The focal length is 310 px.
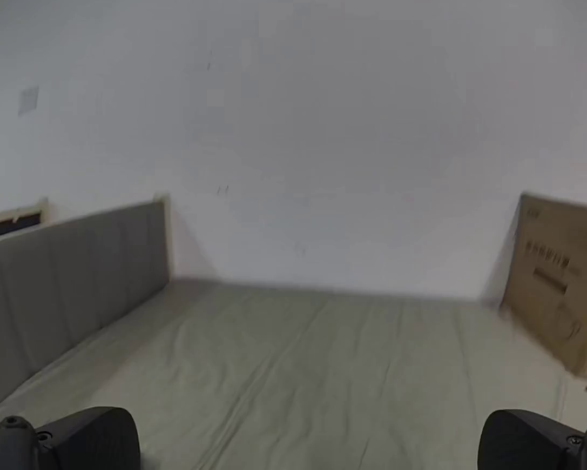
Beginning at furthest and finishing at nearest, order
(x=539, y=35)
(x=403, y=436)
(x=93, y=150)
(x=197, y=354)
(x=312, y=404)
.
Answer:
(x=93, y=150) → (x=539, y=35) → (x=197, y=354) → (x=312, y=404) → (x=403, y=436)

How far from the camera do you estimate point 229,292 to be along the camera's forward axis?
118.3 centimetres

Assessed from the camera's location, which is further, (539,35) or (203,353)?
(539,35)

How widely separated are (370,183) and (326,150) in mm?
210

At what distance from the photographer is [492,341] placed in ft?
2.668

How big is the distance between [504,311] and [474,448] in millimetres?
823

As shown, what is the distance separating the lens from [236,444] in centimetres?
45.7

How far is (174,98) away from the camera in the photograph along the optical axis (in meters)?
1.219

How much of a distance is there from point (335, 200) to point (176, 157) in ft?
2.328

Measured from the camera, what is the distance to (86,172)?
4.463 ft

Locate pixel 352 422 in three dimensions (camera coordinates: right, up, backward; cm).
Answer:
(11.4, -36.6, -51.9)

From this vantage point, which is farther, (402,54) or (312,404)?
(402,54)

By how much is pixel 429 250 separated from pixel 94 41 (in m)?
1.961

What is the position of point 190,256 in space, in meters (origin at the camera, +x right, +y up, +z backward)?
(-0.465, -0.092, -1.339)

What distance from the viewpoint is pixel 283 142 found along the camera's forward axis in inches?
46.58

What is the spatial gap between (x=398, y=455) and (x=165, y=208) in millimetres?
1245

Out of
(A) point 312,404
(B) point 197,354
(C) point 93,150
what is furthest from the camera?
(C) point 93,150

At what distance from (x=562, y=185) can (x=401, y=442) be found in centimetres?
128.0

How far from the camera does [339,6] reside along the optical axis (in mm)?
1039

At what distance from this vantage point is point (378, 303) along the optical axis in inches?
44.03

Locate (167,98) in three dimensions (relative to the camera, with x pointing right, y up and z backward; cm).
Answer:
(-56.2, 61.4, -122.4)

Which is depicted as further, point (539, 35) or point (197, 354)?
point (539, 35)

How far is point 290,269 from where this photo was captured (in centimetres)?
127.3
